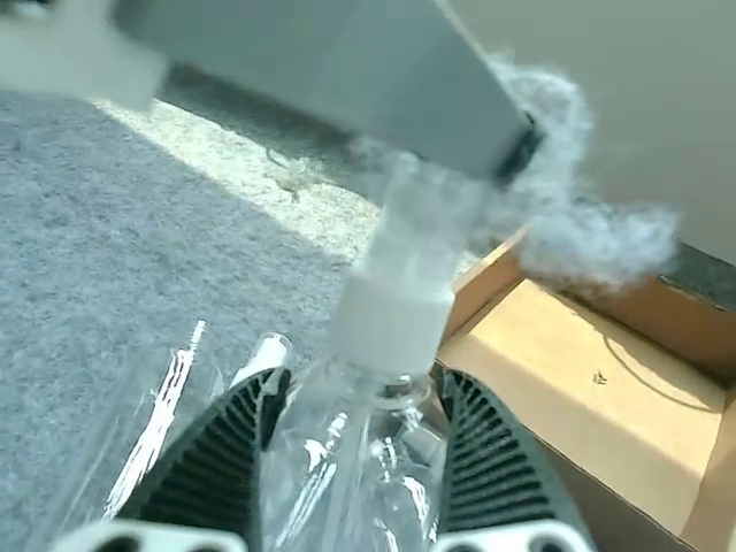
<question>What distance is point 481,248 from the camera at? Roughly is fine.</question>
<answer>38 cm</answer>
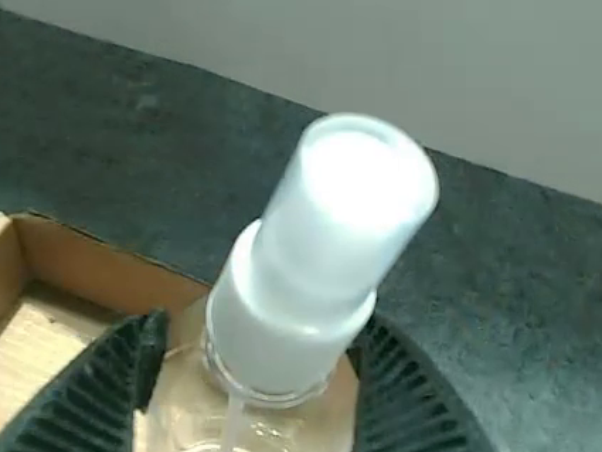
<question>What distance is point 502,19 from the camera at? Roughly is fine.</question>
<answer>27 cm</answer>
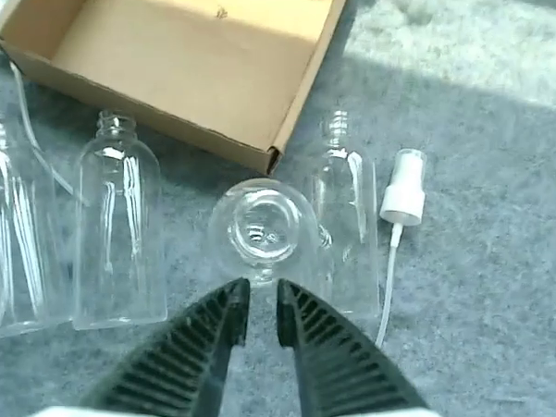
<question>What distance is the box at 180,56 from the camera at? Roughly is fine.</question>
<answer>26 cm</answer>
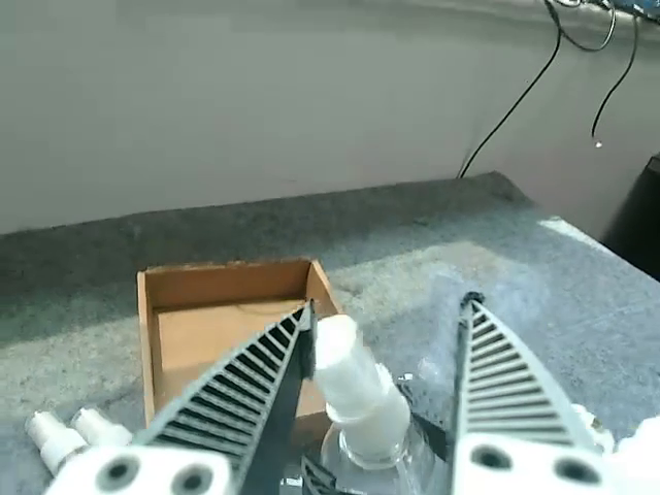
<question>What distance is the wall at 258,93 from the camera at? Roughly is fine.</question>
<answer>49 cm</answer>
